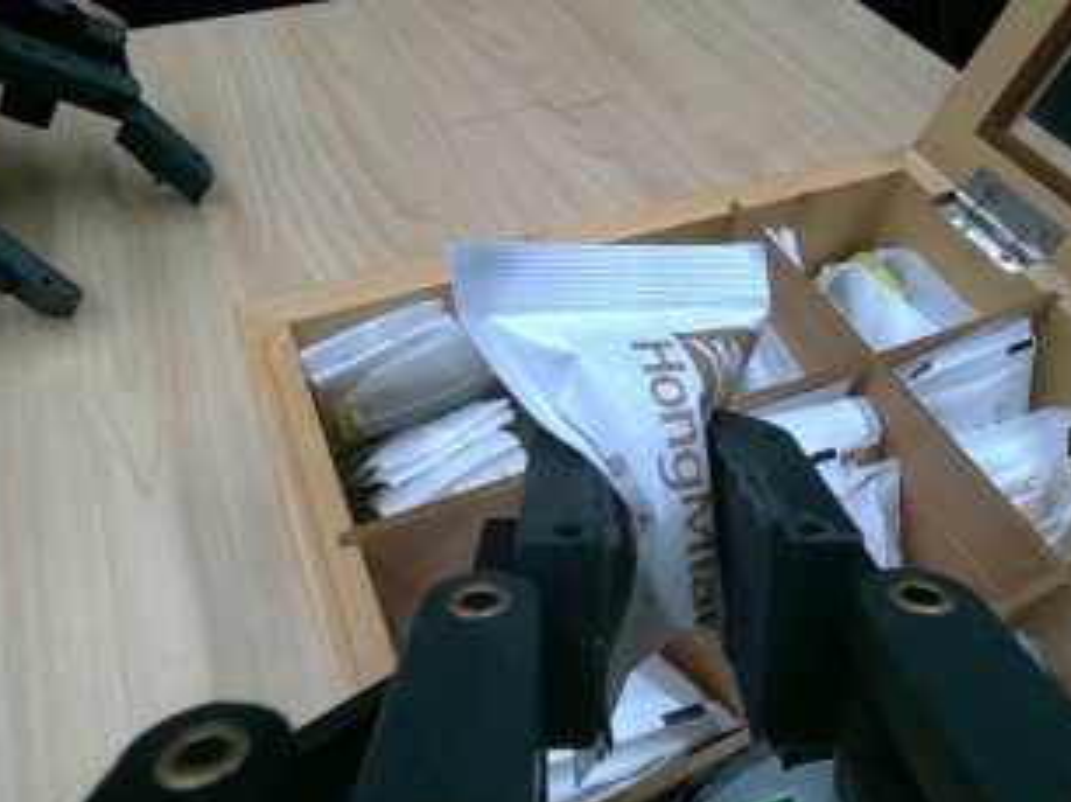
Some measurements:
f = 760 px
**Question:** From the camera's view, to catch the hinge near (985, 208) before it topples sideways into the white sachet near (614, 327), put the support on its right or left side? Return JSON.
**Answer:** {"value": "left"}

**Question:** A list of the two items meant to run from right to left was accidentally written left to right. Which item heads that mistaken list, the white sachet near (614, 327) or the hinge near (985, 208)? Return JSON.
**Answer:** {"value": "the white sachet"}

**Question:** To bring the camera into contact with one of the white sachet near (614, 327) or the hinge near (985, 208), which needs less travel? Return JSON.
**Answer:** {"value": "the white sachet"}

